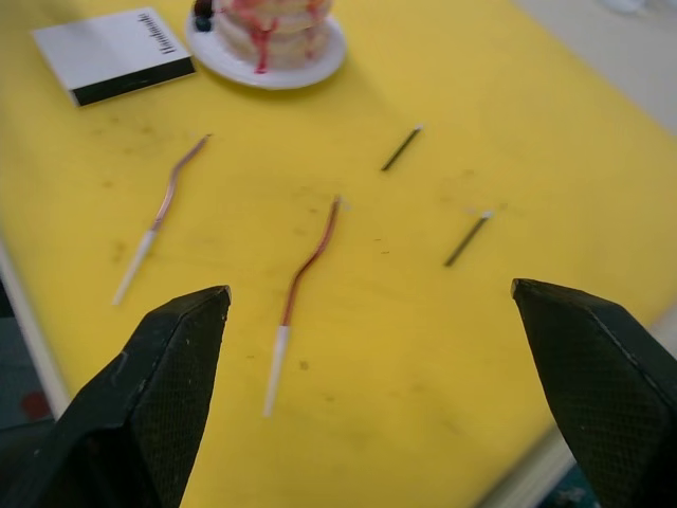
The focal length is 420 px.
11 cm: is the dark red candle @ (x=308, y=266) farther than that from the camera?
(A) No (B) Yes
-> (B)
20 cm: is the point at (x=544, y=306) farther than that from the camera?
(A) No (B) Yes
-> (A)
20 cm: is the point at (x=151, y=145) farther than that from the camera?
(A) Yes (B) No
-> (A)
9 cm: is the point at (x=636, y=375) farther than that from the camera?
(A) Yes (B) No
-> (B)
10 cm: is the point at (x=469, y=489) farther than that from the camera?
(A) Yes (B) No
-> (A)
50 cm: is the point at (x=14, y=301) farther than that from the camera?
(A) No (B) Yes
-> (A)
